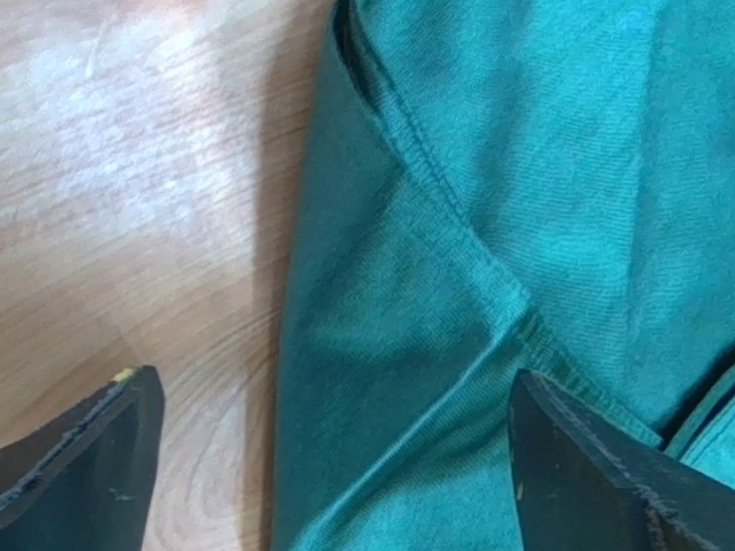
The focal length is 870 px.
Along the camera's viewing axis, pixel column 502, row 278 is 190 mm out.
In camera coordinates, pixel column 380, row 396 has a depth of 177 mm.
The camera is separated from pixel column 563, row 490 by 113 mm.
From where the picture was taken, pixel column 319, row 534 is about 175 mm away.
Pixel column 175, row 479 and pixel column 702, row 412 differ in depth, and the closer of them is pixel column 175, row 479.
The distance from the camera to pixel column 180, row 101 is 147 mm.
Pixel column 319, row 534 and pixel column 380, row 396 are 30 mm apart.
